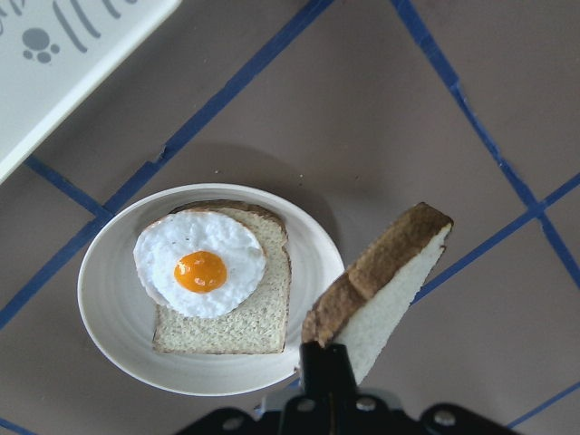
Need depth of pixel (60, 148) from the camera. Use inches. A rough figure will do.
Roughly 11 inches.
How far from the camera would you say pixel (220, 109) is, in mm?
It's about 278 millimeters away.
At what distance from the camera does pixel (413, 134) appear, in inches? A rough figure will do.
Approximately 12 inches.
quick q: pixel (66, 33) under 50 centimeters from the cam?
yes
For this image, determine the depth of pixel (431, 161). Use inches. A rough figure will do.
Around 12 inches.
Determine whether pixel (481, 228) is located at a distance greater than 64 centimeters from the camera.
no
